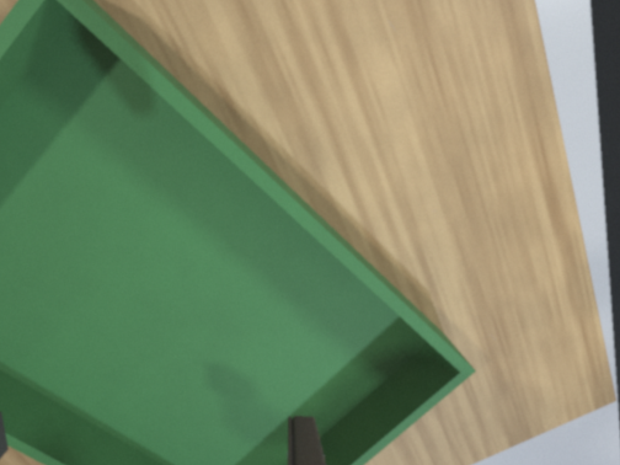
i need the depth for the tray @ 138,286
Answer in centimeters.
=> ~20.9 centimeters
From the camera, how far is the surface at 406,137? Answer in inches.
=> ~8.4 inches
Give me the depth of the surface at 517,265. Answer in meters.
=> ~0.245 meters
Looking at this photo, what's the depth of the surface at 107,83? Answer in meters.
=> ~0.180 meters
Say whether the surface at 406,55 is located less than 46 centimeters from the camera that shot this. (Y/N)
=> Y
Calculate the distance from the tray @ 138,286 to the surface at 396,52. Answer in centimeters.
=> ~15.5 centimeters
